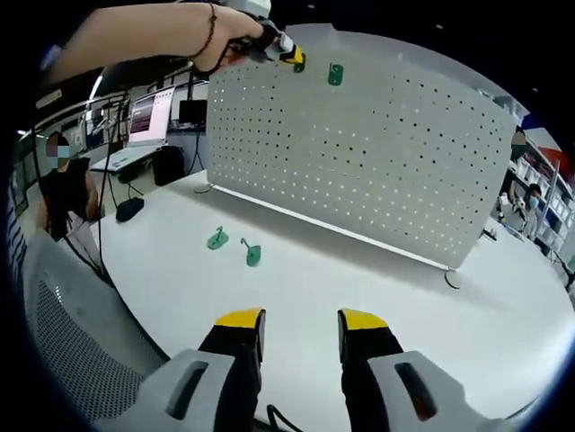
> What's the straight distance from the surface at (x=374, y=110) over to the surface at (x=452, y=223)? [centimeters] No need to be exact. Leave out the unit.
26
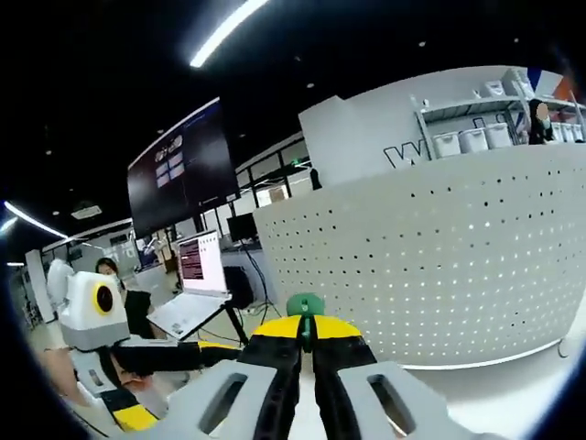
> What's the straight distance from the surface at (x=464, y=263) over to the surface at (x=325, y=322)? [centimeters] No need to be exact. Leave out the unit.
23
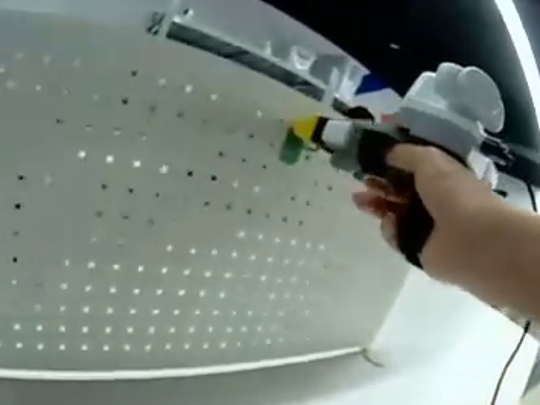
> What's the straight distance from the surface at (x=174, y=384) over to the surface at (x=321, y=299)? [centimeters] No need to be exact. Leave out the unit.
25
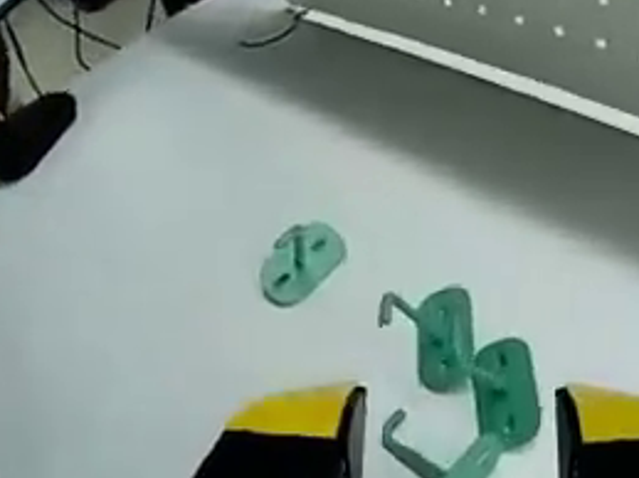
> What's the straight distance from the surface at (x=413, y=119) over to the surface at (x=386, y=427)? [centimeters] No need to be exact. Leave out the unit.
19
